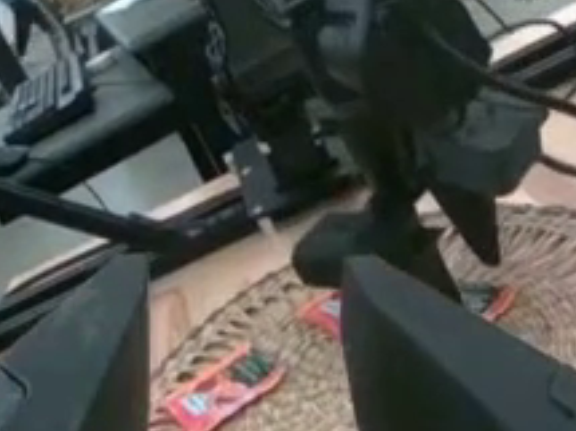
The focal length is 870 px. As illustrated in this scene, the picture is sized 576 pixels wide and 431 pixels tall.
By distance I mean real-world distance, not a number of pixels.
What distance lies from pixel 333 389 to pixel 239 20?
0.315 m

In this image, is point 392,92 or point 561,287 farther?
point 561,287

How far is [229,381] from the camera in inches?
23.41

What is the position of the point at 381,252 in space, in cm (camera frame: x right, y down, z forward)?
(4.8, 1.9, 47.6)

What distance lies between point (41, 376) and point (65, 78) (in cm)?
137.3

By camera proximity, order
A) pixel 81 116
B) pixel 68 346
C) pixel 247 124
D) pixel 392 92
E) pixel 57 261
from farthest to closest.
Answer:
pixel 81 116 → pixel 57 261 → pixel 247 124 → pixel 392 92 → pixel 68 346

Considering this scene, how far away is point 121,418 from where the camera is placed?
81 mm

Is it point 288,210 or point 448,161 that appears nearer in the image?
point 448,161

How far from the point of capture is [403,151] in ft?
1.621

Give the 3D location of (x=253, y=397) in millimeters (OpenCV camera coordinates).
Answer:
(-24, 115, 570)

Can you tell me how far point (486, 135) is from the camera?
0.471m

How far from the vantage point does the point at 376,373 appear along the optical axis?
9.6cm

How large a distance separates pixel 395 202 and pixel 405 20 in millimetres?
136

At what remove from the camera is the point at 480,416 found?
73 millimetres

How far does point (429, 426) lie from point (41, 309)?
0.800m

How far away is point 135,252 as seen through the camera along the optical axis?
2.687 ft

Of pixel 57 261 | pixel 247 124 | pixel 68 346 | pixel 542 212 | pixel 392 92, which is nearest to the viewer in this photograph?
pixel 68 346

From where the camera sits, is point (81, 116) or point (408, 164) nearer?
point (408, 164)

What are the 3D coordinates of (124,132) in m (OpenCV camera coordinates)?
(-0.223, -0.113, 1.168)

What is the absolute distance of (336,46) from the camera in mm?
425

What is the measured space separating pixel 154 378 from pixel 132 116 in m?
0.594

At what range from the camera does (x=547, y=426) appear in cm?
6.9

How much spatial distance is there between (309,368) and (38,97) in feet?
3.056
